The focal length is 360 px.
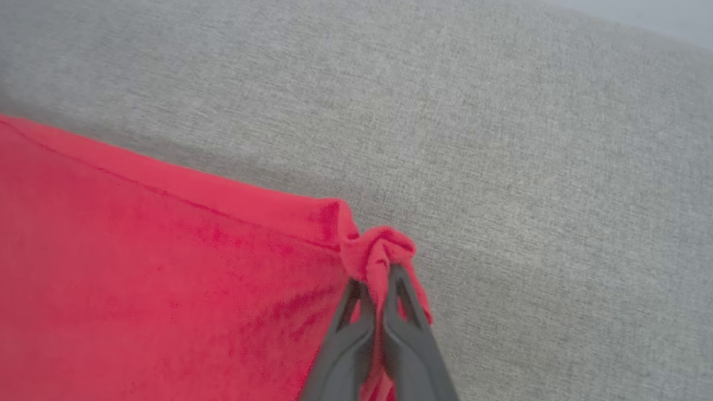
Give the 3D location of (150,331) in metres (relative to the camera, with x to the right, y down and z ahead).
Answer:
(-0.085, 0.054, 0.148)

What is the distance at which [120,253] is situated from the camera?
6.17 inches

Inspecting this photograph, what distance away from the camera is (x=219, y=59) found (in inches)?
8.19

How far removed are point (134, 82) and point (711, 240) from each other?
319mm

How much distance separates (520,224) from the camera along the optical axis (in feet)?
0.570

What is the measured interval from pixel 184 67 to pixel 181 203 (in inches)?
3.51

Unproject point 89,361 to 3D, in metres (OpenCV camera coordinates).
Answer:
(-0.109, 0.065, 0.145)

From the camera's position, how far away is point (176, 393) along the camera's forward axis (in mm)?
140

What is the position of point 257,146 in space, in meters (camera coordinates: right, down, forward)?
(-0.050, -0.027, 0.187)

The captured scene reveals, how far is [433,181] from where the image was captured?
0.593 feet

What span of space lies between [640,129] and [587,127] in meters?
0.033

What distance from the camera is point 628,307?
162mm

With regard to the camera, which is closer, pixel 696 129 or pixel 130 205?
pixel 130 205

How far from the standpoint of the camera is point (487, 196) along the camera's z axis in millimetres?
178

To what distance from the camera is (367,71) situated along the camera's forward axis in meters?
0.206

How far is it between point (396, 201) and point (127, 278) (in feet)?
0.406

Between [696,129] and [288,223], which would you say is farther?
[696,129]

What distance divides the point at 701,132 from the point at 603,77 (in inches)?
2.55

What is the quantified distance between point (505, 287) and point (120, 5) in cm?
27.7

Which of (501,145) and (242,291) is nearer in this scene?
(242,291)

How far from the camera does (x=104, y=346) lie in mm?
147
